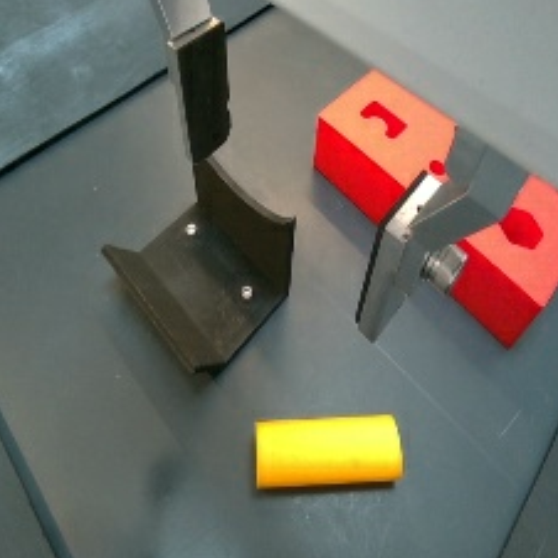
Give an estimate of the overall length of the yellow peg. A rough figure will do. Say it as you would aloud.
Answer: Four inches
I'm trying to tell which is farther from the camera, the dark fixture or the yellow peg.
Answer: The dark fixture
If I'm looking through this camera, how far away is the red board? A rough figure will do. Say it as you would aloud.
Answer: Fourteen inches
